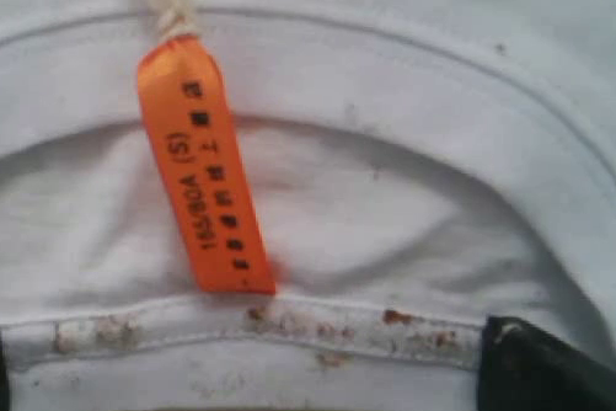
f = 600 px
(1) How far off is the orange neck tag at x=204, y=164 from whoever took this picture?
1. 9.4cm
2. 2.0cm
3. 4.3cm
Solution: 1
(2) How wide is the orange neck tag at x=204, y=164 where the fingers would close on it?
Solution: 1.2cm
